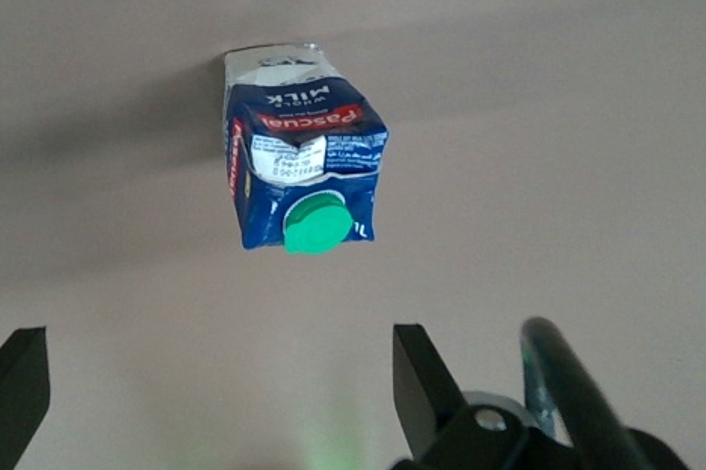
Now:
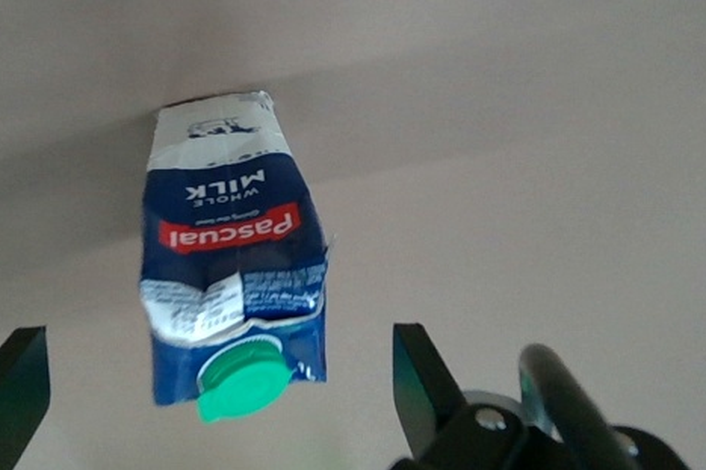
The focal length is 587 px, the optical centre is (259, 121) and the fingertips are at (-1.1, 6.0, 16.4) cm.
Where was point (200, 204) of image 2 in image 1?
[279, 106]
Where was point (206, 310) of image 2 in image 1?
[299, 158]
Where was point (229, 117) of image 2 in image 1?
[291, 55]
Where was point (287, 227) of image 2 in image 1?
[352, 117]
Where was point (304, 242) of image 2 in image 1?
[369, 122]
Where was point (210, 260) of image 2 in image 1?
[296, 134]
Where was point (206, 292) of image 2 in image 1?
[299, 147]
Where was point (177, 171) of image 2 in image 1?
[256, 86]
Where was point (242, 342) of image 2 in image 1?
[319, 193]
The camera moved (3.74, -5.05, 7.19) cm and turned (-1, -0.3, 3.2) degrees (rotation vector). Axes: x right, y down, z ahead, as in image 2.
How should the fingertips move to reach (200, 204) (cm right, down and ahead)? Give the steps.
Match in image 1: (279, 106)
Lens distortion: small
Corrected for the turn = (279, 106) rotated by (1, 0.3, -3.2) degrees = (281, 95)
Shift in y = 95 − 204 = -109 px
Pixels from centre = 95 − 121 = -26 px
Depth = (focal length × move down − pixels from centre × move ahead) / shift = (587 × (-5.05) − (-26) × 7.19) / (-109) = (-2964.35 − (-186.94)) / (-109) = -2777.41 / (-109) = 25.5 cm
Right of the camera = (x − centre x) × depth / focal length = (200 − 259) × 25.5 / 587 = -2.6 cm
Down from the camera = (y − centre y) × depth / focal length = (204 − 121) × 25.5 / 587 = 3.6 cm
From the fingertips = (right, down, depth) − fingertips = (-2.6, 3.6, 25.5) − (-1.1, 6.0, 16.4) = (-1.5, -2.4, 9.1) cm
Between the fingers? no
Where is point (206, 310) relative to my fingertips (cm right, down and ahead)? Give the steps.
Match in image 1: (299, 158)
Lens distortion: small
Corrected for the turn = (299, 158) rotated by (1, 0.3, -3.2) degrees = (304, 145)
Shift in y = 145 − 310 = -165 px
Pixels from centre = 145 − 121 = 24 px
Depth = (focal length × move down − pixels from centre × move ahead) / shift = (587 × (-5.05) − 24 × 7.19) / (-165) = (-2964.35 − 172.56) / (-165) = -3136.91 / (-165) = 19.0 cm
Right of the camera = (x − centre x) × depth / focal length = (206 − 259) × 19.0 / 587 = -1.7 cm
Down from the camera = (y − centre y) × depth / focal length = (310 − 121) × 19.0 / 587 = 6.1 cm
From the fingertips = (right, down, depth) − fingertips = (-1.7, 6.1, 19.0) − (-1.1, 6.0, 16.4) = (-0.6, 0.1, 2.6) cm
Between the fingers? no
